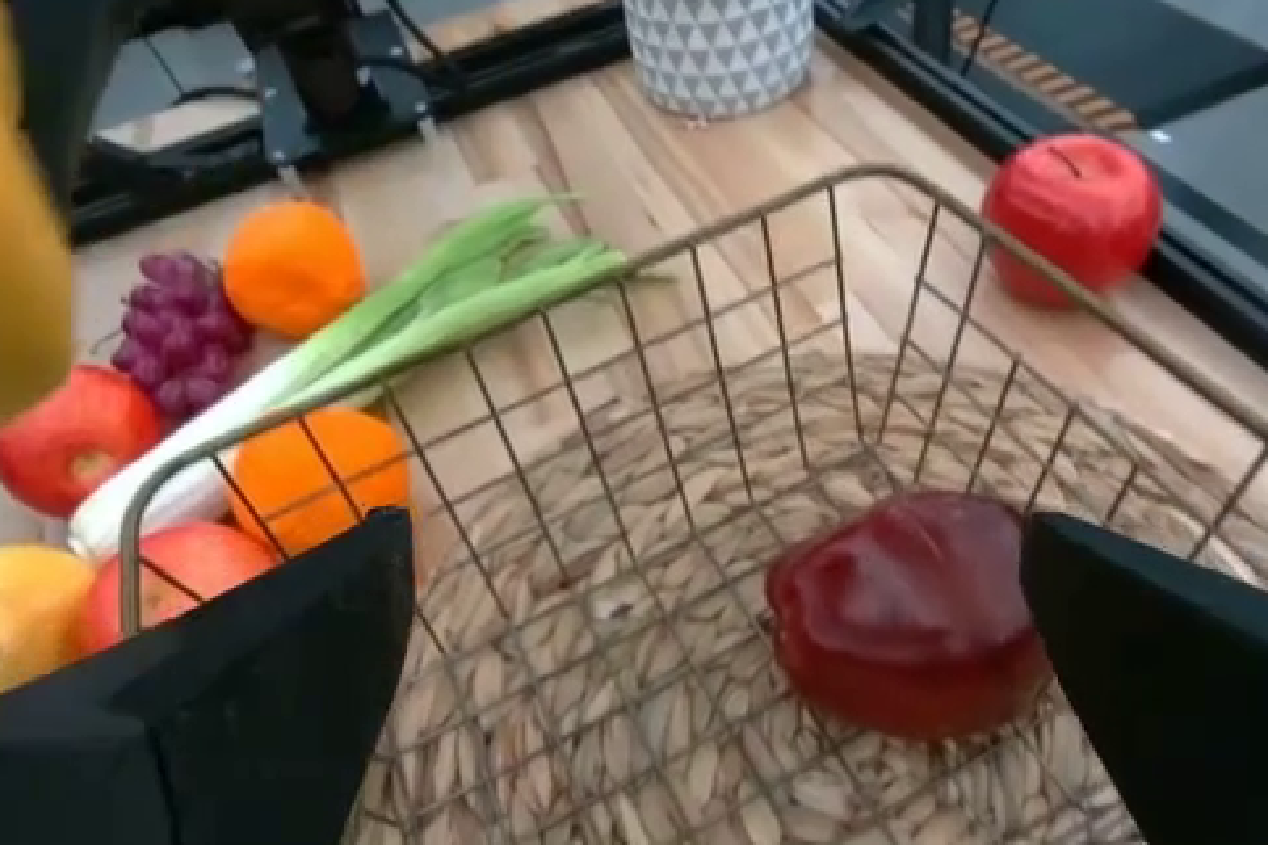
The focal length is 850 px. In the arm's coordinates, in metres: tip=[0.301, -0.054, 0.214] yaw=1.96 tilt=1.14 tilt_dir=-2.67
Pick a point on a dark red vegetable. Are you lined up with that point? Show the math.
Dark red vegetable: at (909, 612)
Spot straight below the gripper: below the image
Offset right in the image ≈ 0.044 m
Offset up in the image ≈ 0.070 m
Image right, in the arm's axes = (cos(yaw), sin(yaw)) = (cos(1.96), sin(1.96)) = (-0.379, 0.925)
Image up, in the arm's axes = (-sin(yaw), cos(yaw)) = (-0.925, -0.379)
Move = offset right × image right + offset up × image up = 0.044 × (-0.379, 0.925) + 0.070 × (-0.925, -0.379) = (-0.081, 0.014) m
Goal = tip + move = (0.301, -0.054) + (-0.081, 0.014) = (0.220, -0.040) m
Length of the move = √((-0.081)² + 0.014²) = 0.082 m
Lined up (within 0.02 m)? 0.082 ≥ 0.02, so no
